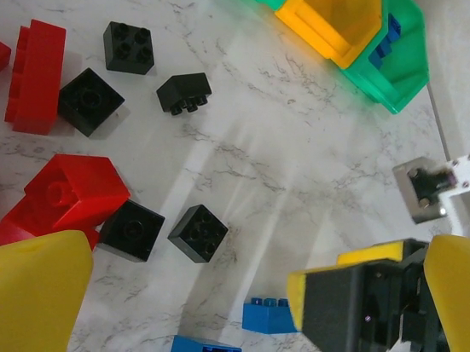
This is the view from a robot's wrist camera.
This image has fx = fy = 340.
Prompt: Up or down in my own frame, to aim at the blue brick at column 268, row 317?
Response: Go down.

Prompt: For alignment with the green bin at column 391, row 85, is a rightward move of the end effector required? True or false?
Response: True

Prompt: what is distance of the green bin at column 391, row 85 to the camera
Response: Close to 18.2 inches.

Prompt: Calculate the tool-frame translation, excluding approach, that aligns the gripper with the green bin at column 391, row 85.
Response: Go 7.2 inches to the right and 3.2 inches down.

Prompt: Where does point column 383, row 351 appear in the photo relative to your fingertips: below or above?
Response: In the photo, point column 383, row 351 is below the fingertips.

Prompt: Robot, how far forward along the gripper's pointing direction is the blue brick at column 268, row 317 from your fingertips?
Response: The blue brick at column 268, row 317: 3.4 inches.

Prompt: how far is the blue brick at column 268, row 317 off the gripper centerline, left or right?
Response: 0.3 inches to the right, approximately.

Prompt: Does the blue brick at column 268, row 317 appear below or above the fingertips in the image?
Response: In the image, the blue brick at column 268, row 317 is below the fingertips.

